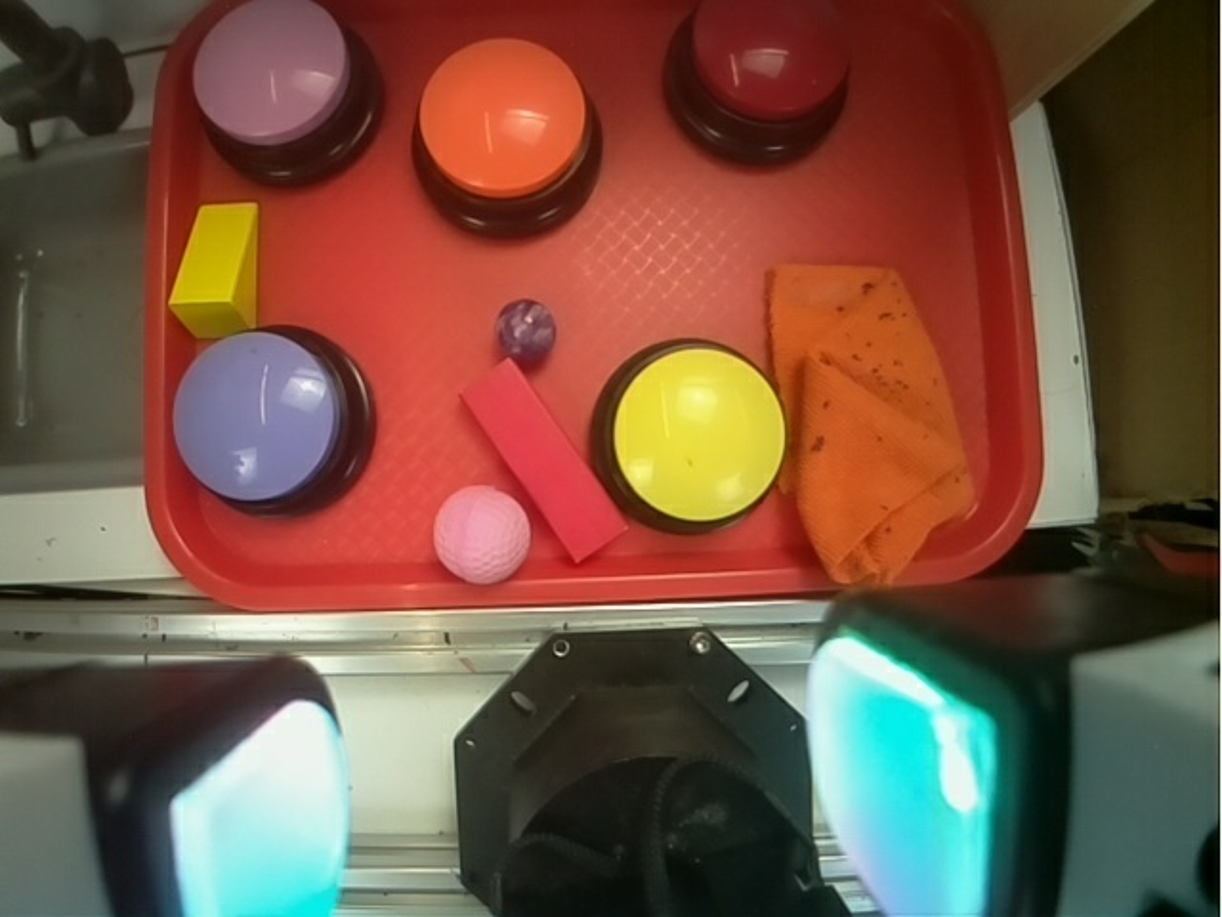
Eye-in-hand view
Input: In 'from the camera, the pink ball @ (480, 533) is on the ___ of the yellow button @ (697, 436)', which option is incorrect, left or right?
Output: Right
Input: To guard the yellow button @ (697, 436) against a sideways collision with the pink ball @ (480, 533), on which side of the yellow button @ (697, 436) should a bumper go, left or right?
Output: Left
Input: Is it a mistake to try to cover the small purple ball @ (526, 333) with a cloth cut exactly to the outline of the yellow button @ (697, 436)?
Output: No
